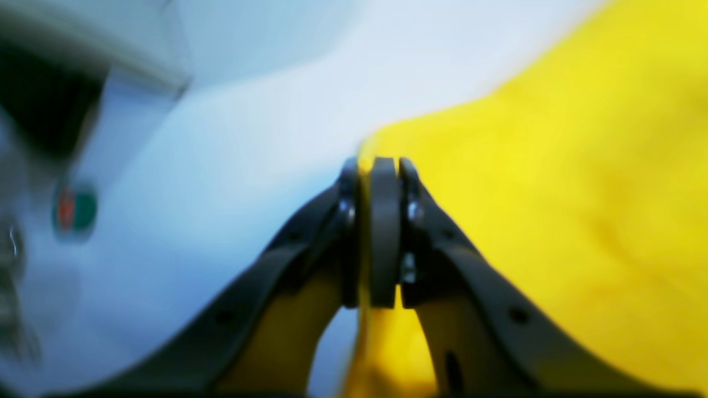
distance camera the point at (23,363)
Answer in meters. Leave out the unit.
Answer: 0.423
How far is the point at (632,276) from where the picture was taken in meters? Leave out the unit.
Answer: 0.149
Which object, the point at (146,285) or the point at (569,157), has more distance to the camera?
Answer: point at (146,285)
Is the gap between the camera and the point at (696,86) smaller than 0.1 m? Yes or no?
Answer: No
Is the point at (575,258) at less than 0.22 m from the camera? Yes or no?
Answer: Yes
